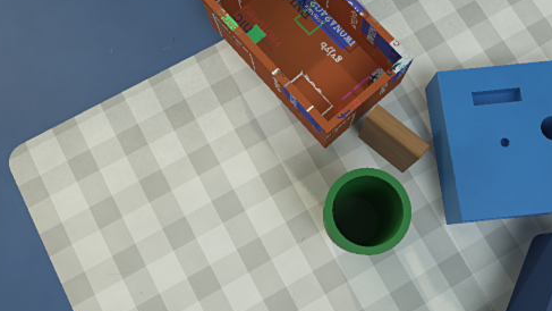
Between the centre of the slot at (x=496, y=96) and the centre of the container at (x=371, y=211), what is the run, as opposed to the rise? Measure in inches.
About 5 inches.
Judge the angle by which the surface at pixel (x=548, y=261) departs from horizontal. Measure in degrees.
About 90°.
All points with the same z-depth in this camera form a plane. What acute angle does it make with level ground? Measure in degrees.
About 13°.
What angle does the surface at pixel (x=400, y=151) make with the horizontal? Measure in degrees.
About 89°.
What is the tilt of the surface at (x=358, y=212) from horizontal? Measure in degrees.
About 0°.
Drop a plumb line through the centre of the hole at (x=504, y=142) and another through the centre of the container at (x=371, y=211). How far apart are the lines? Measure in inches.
About 4 inches.
